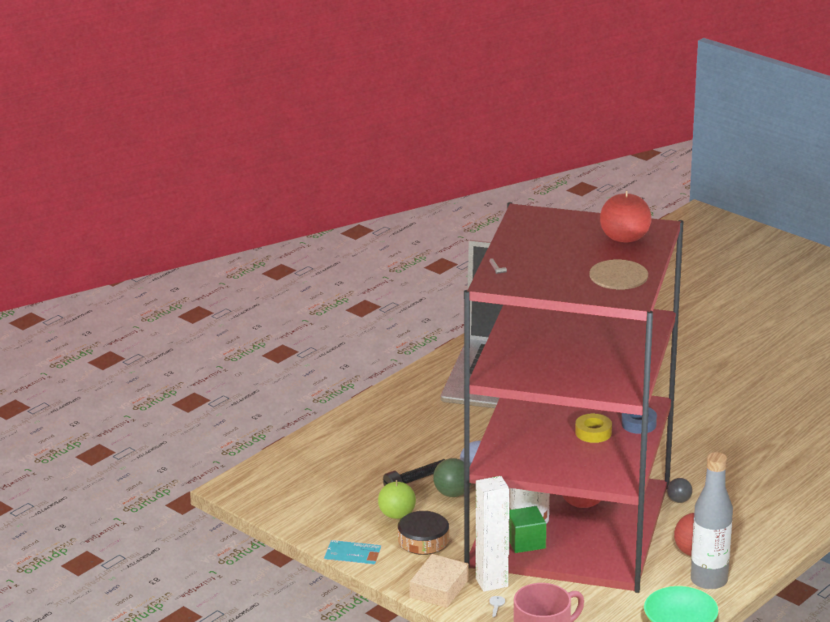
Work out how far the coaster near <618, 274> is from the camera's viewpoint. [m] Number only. 3.47
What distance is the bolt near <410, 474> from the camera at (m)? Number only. 3.88
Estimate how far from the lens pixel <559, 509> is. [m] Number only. 3.80
